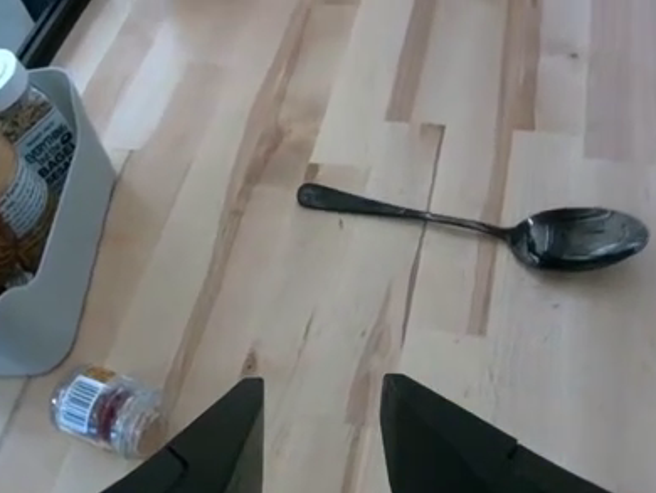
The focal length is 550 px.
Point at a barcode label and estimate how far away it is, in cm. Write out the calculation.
Position in the image: (86, 389)
Endpoints: (70, 430), (88, 379)
Apparent size = √((88 − 70)² + (430 − 379)²) = 54 px
True size ≈ 2.8 cm
Distance = focal length × true size ÷ apparent size = 550 × 2.8 ÷ 54 = 28.5 cm
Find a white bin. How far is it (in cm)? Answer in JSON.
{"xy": [14, 342], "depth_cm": 30.6}
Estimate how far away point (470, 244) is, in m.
0.330
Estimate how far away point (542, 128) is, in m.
0.359
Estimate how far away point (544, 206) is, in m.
0.332
